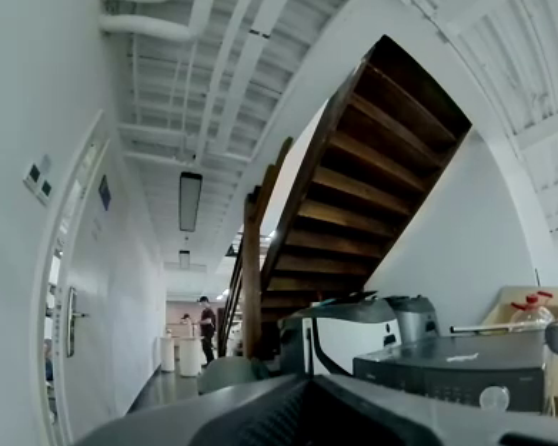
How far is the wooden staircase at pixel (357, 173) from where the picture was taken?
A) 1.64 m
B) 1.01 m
A
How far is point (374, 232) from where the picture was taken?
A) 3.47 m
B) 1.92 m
B
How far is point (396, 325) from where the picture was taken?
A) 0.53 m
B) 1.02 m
B
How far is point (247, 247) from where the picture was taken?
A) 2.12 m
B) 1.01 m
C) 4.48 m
A
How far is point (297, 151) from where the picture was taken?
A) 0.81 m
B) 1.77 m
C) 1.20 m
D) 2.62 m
B
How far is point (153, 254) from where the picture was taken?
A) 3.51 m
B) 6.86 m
A
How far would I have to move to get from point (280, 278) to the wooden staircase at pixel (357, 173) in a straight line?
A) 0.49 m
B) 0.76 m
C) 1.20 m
C
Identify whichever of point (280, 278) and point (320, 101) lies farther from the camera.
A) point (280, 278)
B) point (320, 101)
A
